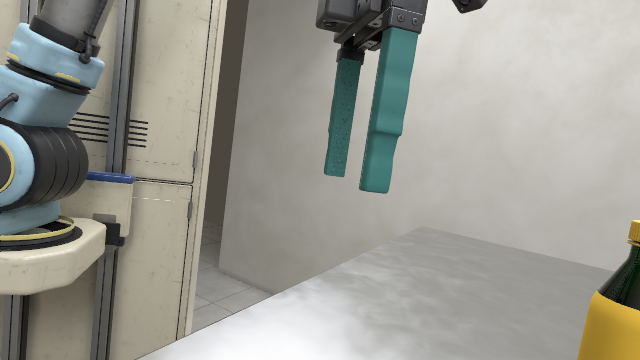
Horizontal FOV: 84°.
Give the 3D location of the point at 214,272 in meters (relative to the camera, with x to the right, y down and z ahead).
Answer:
(-0.791, 0.693, 2.673)

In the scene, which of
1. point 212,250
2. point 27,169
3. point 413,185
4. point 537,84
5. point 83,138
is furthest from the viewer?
point 212,250

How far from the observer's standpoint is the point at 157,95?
2.167 feet

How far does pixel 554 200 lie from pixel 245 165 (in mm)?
1849

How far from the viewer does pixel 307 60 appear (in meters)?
2.26

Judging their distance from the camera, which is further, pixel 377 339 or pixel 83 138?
pixel 83 138

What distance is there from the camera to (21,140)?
42.9 cm

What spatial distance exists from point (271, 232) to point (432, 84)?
1.38 metres

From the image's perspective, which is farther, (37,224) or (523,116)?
(523,116)

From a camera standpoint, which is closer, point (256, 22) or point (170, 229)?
point (170, 229)

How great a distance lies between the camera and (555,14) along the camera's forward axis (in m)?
1.59

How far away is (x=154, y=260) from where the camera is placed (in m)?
0.70

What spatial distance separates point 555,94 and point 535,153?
10.67 inches

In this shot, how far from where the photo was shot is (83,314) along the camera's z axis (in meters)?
0.68

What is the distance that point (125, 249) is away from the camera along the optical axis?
2.237 feet

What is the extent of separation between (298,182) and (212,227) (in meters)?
1.96

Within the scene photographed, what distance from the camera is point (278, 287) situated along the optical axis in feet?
7.87

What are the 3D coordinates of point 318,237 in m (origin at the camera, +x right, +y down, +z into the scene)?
(-0.009, 0.360, 2.233)

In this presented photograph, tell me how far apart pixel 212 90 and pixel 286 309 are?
48.3 cm

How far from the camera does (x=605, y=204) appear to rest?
150.5 centimetres

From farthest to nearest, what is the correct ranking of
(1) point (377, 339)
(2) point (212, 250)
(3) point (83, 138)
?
(2) point (212, 250) > (3) point (83, 138) > (1) point (377, 339)

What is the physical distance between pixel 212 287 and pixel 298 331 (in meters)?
2.22

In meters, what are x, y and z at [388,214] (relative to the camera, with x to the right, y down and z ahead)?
(0.384, 0.193, 1.996)
